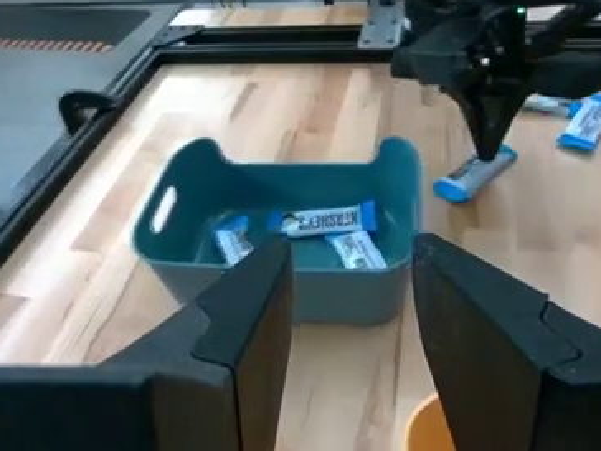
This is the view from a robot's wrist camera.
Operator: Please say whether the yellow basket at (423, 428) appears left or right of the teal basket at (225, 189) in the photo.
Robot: right
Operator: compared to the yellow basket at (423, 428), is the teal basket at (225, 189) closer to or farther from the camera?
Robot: farther
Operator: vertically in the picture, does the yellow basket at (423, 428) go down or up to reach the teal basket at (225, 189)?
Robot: up
